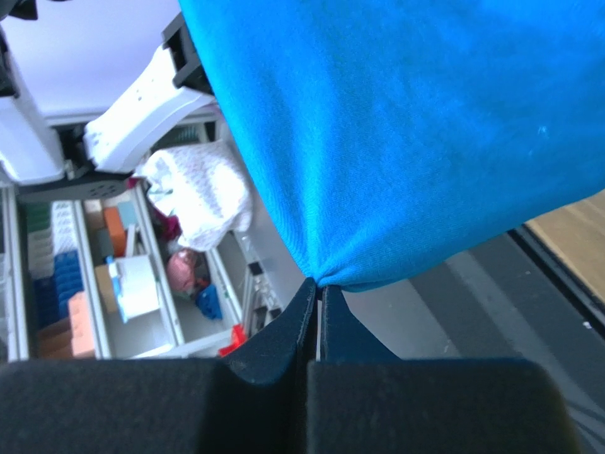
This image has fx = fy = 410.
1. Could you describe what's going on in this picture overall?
A dark gripper is pinching a piece of bright blue fabric, which stretches up out of view. In the background there are white robot arm parts and bins holding assorted items, including a crumpled white cloth. A strip of wood-look surface shows at the right edge.
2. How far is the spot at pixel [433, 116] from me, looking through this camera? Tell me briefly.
The camera is separated from the spot at pixel [433, 116] by 148mm.
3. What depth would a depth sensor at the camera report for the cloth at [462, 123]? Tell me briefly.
The depth of the cloth at [462, 123] is 147mm.
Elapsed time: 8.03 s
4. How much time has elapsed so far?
8.03 seconds
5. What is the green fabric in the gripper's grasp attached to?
The fabric is blue, not green, and no attachment is visible.
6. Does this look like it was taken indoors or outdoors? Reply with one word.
Indoors
